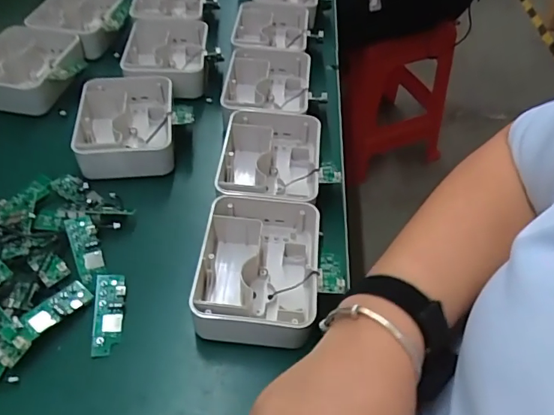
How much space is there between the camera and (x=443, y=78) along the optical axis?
1.278m

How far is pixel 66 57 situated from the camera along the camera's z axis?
608mm

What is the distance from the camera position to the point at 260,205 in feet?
1.457

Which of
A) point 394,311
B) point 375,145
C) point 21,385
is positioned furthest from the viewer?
point 375,145

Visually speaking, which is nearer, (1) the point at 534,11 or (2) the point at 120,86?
(2) the point at 120,86

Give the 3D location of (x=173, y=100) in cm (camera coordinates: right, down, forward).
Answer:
(-12.9, -13.3, 59.0)

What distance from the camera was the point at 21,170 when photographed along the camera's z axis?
0.591 metres

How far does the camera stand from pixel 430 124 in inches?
53.76

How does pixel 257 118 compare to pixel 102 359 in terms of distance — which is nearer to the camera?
pixel 102 359

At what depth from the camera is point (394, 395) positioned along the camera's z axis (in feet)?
0.801

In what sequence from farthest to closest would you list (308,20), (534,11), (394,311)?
(534,11) > (308,20) > (394,311)

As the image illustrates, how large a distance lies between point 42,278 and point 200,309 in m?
0.155

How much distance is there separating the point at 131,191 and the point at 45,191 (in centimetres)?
8.6

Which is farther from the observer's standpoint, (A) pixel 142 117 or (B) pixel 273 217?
(A) pixel 142 117

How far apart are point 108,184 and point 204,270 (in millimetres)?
162

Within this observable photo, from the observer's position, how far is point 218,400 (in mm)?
360

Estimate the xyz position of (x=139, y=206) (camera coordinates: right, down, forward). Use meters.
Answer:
(-0.137, -0.001, 0.474)

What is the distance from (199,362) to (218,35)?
616 mm

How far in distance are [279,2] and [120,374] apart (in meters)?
0.536

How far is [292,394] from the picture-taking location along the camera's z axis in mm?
257

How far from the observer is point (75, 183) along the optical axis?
0.481 meters

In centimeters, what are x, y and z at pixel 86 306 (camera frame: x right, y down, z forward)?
(-16.1, 8.3, 39.8)

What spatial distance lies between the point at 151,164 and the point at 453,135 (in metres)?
1.320
